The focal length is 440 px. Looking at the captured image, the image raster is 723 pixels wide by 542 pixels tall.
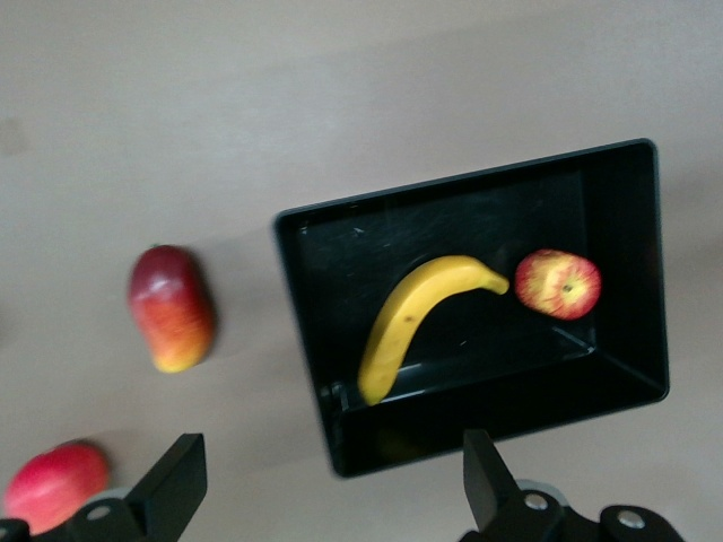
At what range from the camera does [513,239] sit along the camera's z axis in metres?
0.462

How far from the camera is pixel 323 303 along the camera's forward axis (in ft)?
1.491

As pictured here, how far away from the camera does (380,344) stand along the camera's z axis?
1.413 ft

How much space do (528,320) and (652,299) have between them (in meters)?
0.122

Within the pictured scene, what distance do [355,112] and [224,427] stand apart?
1.165 ft

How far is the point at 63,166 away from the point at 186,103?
0.422ft

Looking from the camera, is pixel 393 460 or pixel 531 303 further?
pixel 531 303

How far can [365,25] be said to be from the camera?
0.404 metres

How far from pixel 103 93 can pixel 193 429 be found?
1.127 ft

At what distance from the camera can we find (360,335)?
0.467 metres

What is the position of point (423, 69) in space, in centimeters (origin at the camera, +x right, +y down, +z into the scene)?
(5.6, -19.8, 41.8)

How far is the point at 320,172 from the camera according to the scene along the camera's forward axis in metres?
0.428

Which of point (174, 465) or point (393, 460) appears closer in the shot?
point (174, 465)

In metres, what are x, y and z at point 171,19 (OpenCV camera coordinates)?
(-0.173, -0.229, 0.387)

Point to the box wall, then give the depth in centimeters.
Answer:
(508, 419), 41.7 centimeters

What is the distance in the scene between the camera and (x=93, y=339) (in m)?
0.437

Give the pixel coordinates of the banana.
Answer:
(412, 322)

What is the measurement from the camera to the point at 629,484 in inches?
21.28
